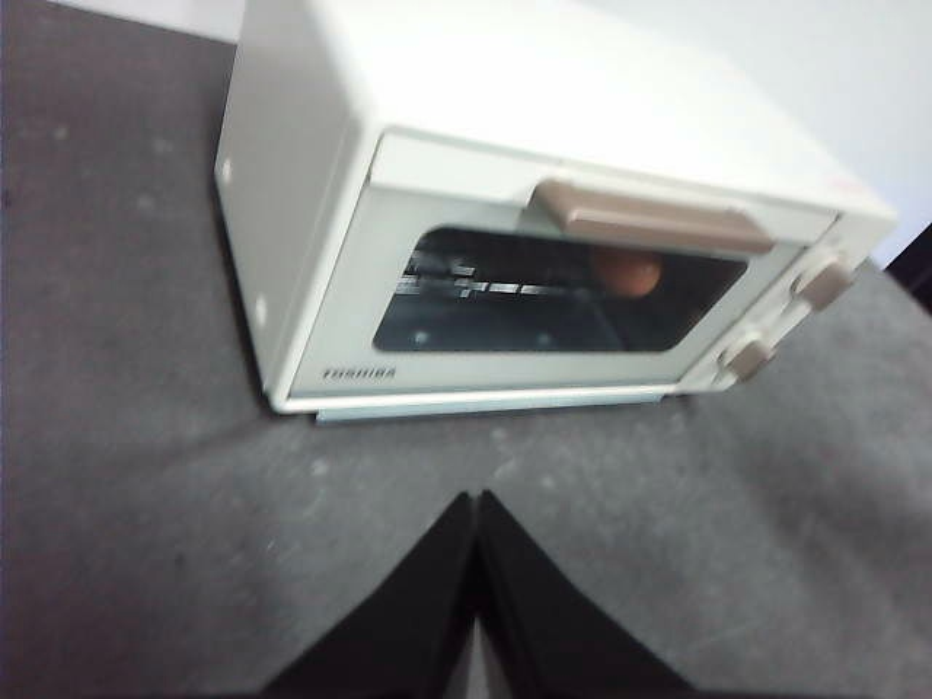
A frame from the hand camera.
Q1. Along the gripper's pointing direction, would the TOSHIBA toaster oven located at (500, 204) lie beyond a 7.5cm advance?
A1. Yep

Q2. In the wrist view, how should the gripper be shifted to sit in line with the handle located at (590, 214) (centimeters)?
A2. Right 4.5cm / up 2.8cm

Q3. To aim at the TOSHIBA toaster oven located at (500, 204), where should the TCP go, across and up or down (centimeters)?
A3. Right 0.9cm / up 3.1cm

